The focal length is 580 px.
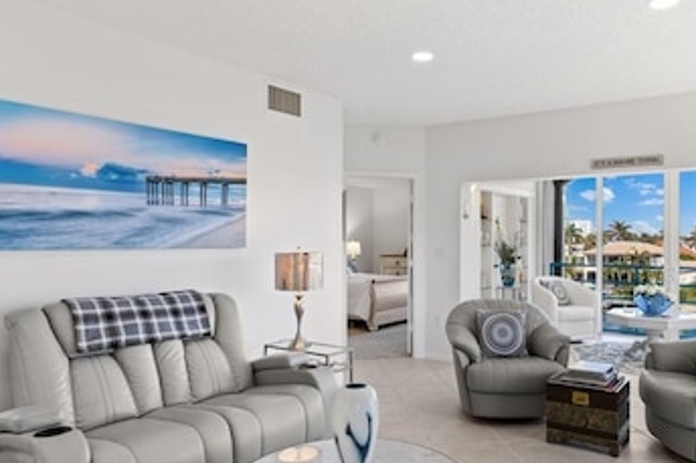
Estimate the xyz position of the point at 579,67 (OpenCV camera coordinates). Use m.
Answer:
(1.74, -1.22, 4.25)

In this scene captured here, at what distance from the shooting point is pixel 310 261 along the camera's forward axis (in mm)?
4265

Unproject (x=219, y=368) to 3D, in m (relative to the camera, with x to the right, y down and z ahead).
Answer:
(-0.73, 0.81, 3.48)

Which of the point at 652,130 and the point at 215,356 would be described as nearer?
the point at 215,356

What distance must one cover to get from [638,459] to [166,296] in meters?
3.04

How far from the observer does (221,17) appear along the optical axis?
356 centimetres

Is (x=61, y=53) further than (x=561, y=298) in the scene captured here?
No

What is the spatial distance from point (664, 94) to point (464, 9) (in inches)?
106

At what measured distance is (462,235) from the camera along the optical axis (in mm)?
6313

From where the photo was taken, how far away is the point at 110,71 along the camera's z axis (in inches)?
149

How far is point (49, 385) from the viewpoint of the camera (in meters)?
2.87

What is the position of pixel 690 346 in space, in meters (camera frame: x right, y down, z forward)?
(2.45, 0.82, 3.89)

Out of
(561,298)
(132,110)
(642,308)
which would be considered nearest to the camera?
(132,110)

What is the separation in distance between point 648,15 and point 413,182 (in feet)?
11.8

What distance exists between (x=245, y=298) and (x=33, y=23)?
7.19 ft

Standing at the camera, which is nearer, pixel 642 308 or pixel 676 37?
pixel 676 37

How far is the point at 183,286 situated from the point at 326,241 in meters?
1.52

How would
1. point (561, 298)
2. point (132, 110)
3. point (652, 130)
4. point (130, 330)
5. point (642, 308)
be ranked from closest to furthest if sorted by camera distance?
point (130, 330), point (132, 110), point (652, 130), point (642, 308), point (561, 298)

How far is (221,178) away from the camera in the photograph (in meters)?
4.34

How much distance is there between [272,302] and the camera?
4745 millimetres

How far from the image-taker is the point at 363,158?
255 inches

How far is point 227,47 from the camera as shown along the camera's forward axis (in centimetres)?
409

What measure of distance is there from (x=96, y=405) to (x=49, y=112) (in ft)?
5.39
